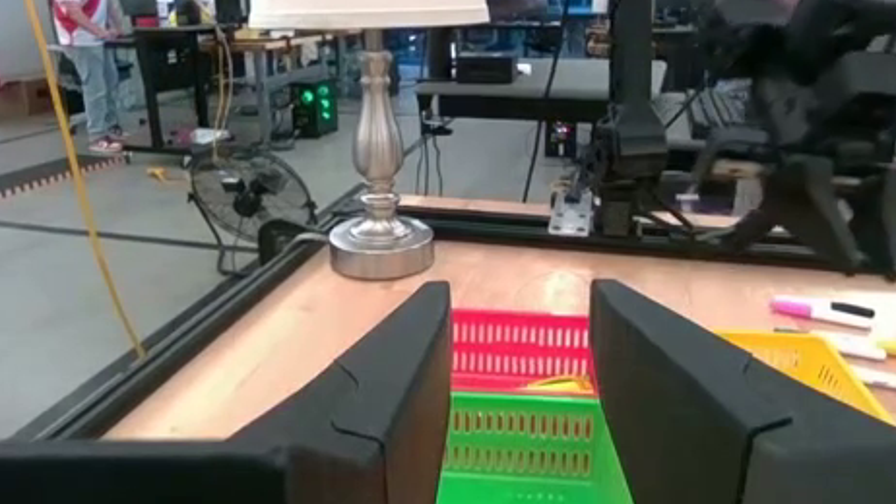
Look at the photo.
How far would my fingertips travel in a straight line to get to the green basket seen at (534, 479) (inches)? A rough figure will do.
About 14 inches
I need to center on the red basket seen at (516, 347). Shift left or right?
Right
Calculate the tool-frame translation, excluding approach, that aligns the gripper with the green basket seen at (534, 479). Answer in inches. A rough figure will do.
2 inches right, then 10 inches down
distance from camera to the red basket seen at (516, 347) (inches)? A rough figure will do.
About 21 inches
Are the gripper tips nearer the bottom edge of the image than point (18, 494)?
No
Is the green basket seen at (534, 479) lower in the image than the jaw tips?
Yes
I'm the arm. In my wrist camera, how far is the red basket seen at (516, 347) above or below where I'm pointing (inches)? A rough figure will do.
10 inches down
